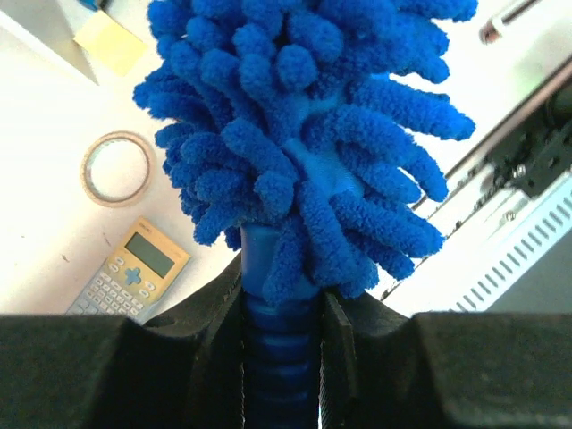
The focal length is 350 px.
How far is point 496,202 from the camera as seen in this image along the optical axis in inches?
15.32

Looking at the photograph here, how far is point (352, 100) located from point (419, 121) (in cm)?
1.6

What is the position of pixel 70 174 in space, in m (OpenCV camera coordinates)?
(-0.267, -0.049, 0.430)

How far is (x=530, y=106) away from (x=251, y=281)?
1.446 feet

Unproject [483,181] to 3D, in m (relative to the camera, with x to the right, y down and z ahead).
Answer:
(0.224, -0.037, 0.394)

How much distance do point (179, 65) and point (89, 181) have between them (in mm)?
402

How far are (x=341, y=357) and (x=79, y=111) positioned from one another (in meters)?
0.483

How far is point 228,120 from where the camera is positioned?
0.290 feet

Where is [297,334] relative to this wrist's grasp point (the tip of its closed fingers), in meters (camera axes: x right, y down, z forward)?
(0.005, 0.015, -0.054)

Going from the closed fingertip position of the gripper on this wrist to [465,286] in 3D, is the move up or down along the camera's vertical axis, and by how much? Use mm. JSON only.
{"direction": "down", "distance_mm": 61}

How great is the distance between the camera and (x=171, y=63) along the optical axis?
8.6 cm

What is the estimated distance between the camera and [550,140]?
37.7cm

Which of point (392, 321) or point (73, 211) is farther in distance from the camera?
point (73, 211)

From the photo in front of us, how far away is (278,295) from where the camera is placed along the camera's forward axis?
3.57 inches

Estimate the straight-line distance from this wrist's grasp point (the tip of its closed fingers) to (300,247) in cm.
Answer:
6.1

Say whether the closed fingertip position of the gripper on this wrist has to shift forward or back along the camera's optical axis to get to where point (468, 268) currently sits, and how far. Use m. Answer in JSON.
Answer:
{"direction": "forward", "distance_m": 0.233}

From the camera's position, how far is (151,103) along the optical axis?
0.091 metres

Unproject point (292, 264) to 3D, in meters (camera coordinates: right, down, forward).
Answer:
(0.002, 0.013, 0.089)

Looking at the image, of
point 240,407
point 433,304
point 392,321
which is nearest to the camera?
point 392,321

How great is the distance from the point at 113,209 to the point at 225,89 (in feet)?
1.285

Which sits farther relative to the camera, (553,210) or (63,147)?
(63,147)

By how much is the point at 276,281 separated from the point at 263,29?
0.196ft

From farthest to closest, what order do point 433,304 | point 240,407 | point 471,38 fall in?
point 471,38, point 433,304, point 240,407

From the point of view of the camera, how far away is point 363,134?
79mm

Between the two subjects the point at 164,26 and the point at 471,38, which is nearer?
the point at 164,26

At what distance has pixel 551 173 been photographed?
0.378 m

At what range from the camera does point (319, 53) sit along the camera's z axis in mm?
74
